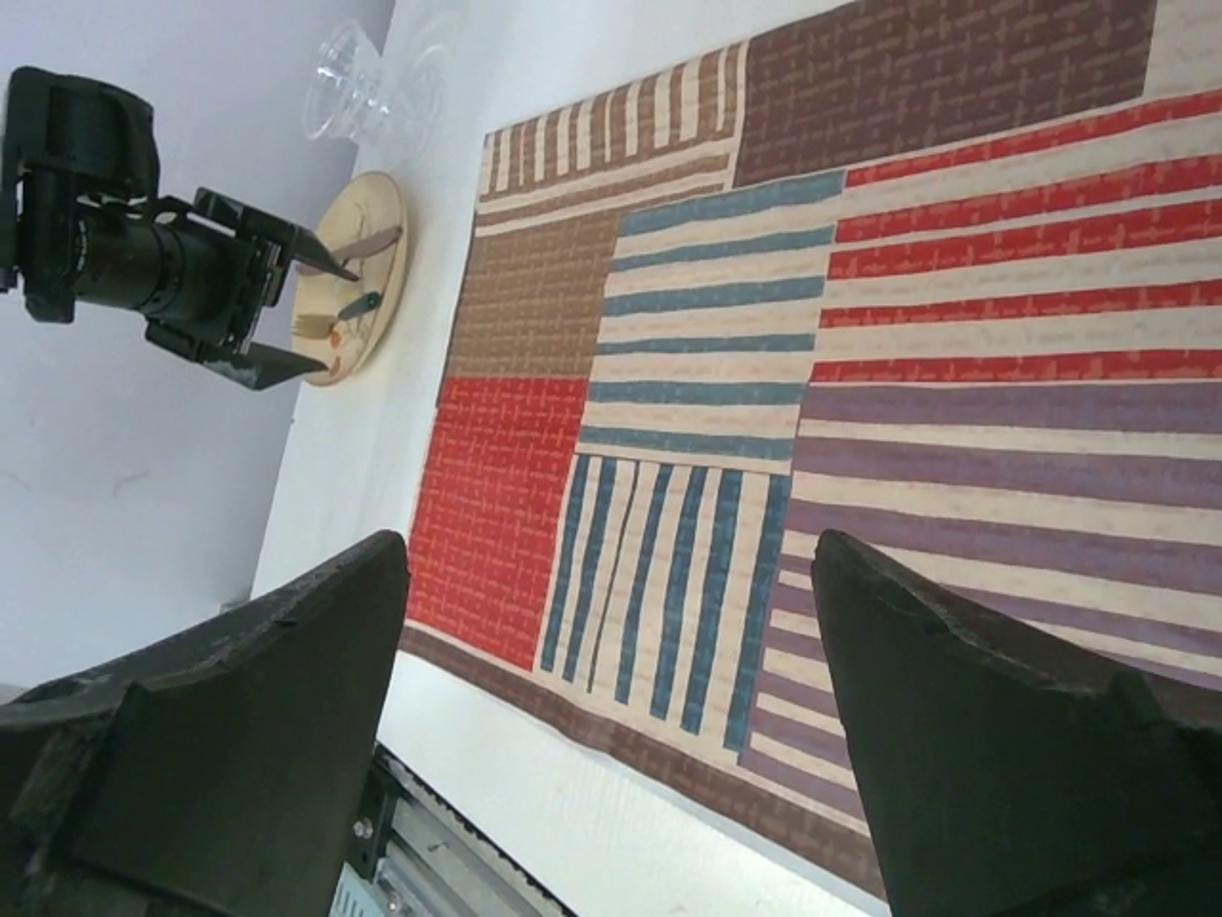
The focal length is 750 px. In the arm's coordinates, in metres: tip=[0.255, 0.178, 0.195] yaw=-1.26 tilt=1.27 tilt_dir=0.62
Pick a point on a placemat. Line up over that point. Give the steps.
Placemat: at (867, 272)
Going straight down, the gripper lands at: (962, 587)
Error right in the image ≈ -0.025 m
Error up in the image ≈ 0.140 m
Image right, in the arm's axes = (cos(yaw), sin(yaw)) = (cos(-1.26), sin(-1.26)) = (0.306, -0.952)
Image up, in the arm's axes = (-sin(yaw), cos(yaw)) = (0.952, 0.306)
Move = error right · image right + error up · image up = -0.025 · (0.306, -0.952) + 0.140 · (0.952, 0.306) = (0.126, 0.067) m
Target = tip + move = (0.255, 0.178) + (0.126, 0.067) = (0.381, 0.245) m
Length of the move = √(0.126² + 0.067²) = 0.143 m
Lined up to begin with (within 0.02 m)? 0.143 ≥ 0.02, so no
